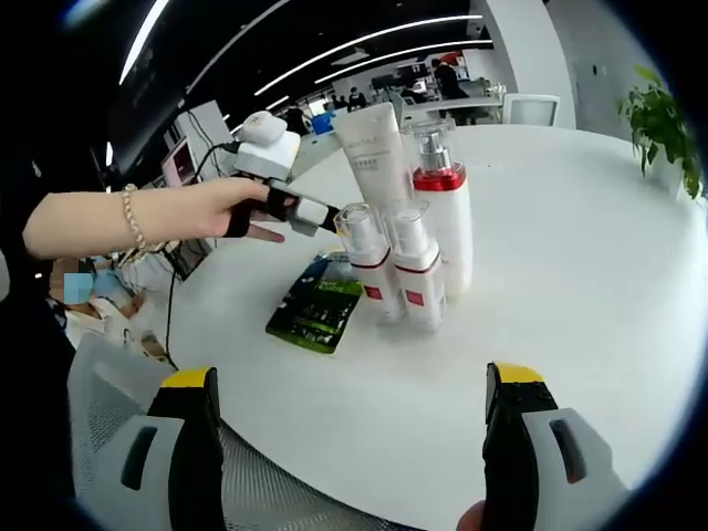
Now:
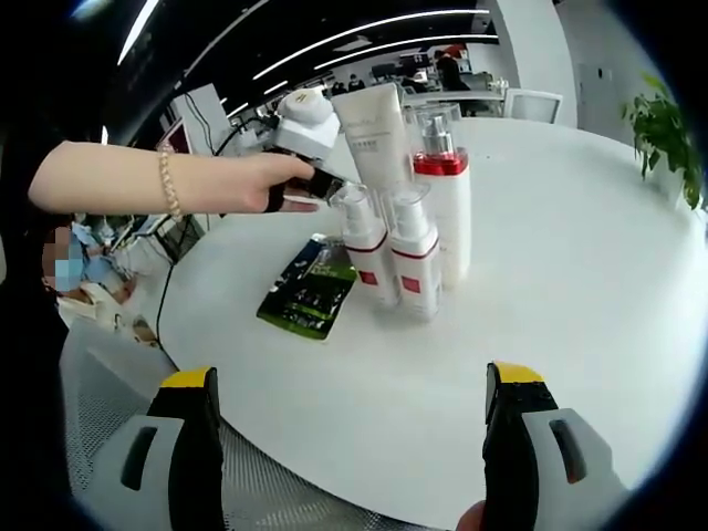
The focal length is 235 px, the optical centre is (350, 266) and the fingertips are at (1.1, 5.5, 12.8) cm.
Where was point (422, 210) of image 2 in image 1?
[422, 227]
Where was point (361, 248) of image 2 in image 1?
[365, 264]
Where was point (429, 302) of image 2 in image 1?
[433, 314]
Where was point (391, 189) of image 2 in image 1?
[392, 207]
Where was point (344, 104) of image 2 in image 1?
[344, 124]
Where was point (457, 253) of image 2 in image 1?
[459, 266]
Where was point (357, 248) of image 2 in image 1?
[362, 264]
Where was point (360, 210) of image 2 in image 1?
[363, 229]
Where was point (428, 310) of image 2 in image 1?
[433, 322]
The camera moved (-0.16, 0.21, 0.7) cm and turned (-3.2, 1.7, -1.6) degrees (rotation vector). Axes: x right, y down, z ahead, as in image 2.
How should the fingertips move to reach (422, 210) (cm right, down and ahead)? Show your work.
Same point in image 1: (422, 227)
Lens distortion: small
Without the rotation = (422, 227) rotated by (3.2, -1.7, 1.6) degrees = (416, 216)
Parallax in x = 416 - 422 = -6 px, too small to triangulate
Depth by eye ≈ 13.3 cm
Right of the camera ≈ 4.3 cm
Down from the camera ≈ -3.3 cm
Offset = (right, down, depth) - fingertips = (4.3, -3.3, 13.3) - (1.1, 5.5, 12.8) = (3.2, -8.8, 0.5) cm
Between the fingers? no
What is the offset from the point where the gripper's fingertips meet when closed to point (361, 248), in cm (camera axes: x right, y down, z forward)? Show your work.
Same point in image 1: (365, 264)
Lens distortion: small
Without the rotation = (365, 264) rotated by (3.2, -1.7, 1.6) degrees = (358, 251)
Parallax in x = 358 - 361 = -3 px, too small to triangulate
Depth by eye ≈ 17.1 cm
Right of the camera = (x - centre x) × depth / focal length = (361 - 350) × 17.1 / 235 = 0.8 cm
Down from the camera = (y - centre y) × depth / focal length = (248 - 266) × 17.1 / 235 = -1.3 cm
Offset = (right, down, depth) - fingertips = (0.8, -1.3, 17.1) - (1.1, 5.5, 12.8) = (-0.3, -6.8, 4.3) cm
Between the fingers? no
